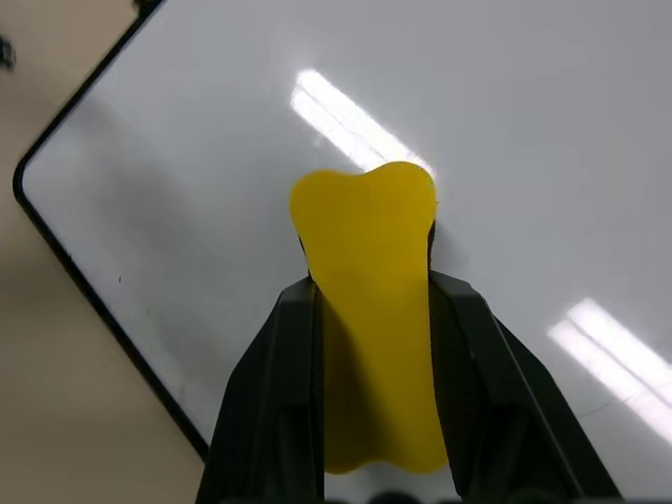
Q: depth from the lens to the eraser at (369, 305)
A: Maybe 4 inches.
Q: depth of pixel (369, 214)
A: Maybe 4 inches.
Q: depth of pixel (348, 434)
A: Maybe 4 inches.
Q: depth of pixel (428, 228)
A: Maybe 4 inches.
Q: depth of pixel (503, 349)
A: Maybe 3 inches.
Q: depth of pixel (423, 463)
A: Maybe 3 inches.
